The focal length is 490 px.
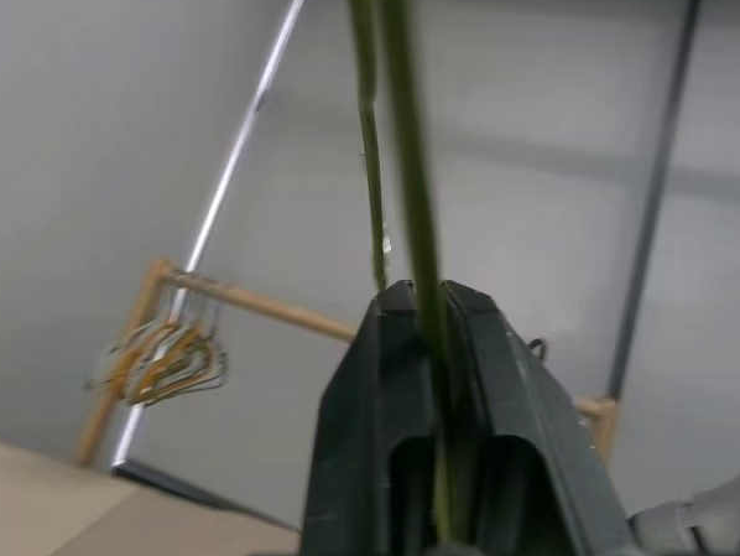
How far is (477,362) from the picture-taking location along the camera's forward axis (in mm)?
66

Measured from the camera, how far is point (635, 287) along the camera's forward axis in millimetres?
1173

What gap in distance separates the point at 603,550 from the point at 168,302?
828 mm

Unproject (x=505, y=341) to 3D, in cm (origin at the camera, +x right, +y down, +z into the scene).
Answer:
(2.0, 0.9, 7.0)

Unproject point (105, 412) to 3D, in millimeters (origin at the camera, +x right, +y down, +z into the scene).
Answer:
(-415, 212, 767)

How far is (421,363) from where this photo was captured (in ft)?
0.220

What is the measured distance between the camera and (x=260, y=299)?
2.614 ft

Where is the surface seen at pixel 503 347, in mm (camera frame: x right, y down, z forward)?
(19, 10, 69)

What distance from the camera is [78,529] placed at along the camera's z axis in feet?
1.744

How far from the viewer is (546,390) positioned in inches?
2.61

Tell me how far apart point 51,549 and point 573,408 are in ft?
1.949

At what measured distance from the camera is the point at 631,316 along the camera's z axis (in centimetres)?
115.9

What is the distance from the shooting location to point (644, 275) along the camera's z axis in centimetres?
117.5

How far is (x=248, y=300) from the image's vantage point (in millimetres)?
790
